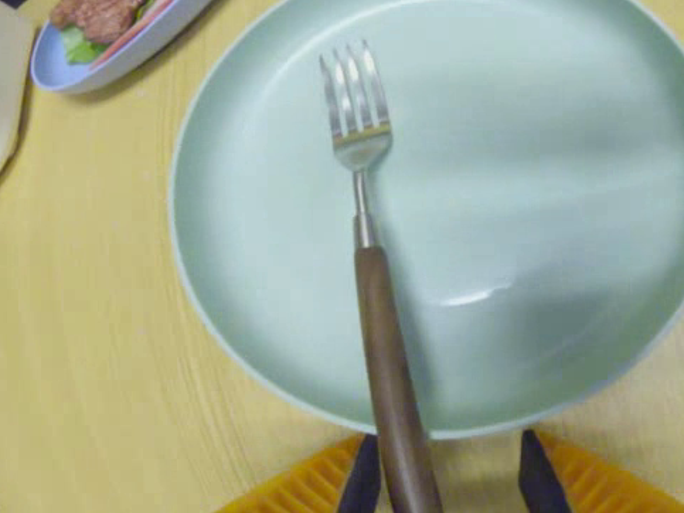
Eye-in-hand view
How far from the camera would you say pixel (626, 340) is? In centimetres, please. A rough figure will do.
12 cm
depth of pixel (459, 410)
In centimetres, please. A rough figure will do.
14 cm
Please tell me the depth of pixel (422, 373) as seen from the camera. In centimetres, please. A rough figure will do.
15 cm
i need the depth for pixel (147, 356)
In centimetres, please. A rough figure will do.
20 cm
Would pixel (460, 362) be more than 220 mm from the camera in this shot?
Nope
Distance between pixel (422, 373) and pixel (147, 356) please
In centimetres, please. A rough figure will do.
13 cm
